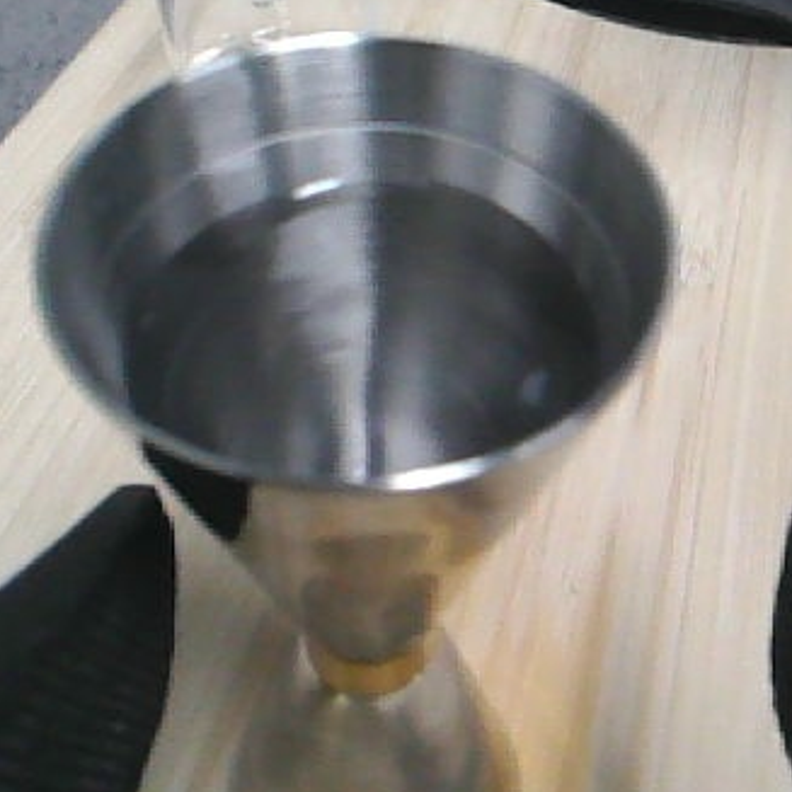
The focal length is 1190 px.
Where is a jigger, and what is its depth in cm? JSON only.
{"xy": [352, 270], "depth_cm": 10.9}
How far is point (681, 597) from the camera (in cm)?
19.6
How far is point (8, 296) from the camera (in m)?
0.233
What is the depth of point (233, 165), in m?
0.105
